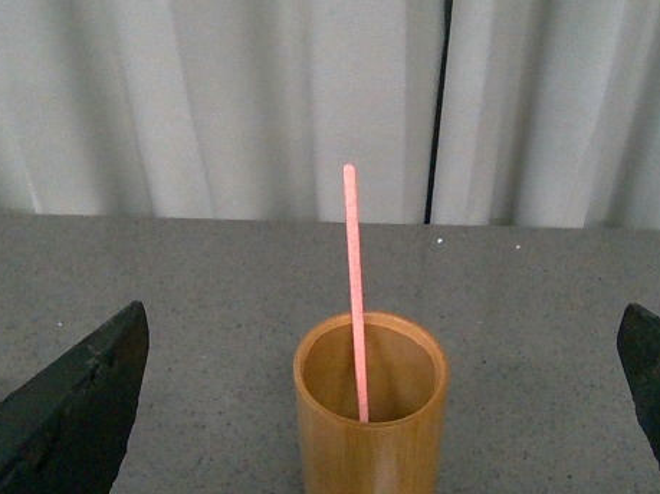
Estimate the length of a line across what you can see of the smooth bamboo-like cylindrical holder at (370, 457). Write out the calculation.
Real size ≈ 7.1 cm
Edge pixels: (299, 420), (442, 420)
Size in the image = 442 − 299 = 143 px
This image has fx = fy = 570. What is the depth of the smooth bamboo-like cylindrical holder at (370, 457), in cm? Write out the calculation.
Distance from the camera = focal length × real size ÷ size in the image = 570 × 7.1 ÷ 143 = 28.3 cm
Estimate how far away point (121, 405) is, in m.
0.088
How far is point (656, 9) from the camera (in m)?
0.535
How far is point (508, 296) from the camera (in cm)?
54.1
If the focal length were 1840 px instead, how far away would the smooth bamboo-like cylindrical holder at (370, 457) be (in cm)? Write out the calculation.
Distance from the camera = focal length × real size ÷ size in the image = 1840 × 7.1 ÷ 143 = 91.4 cm
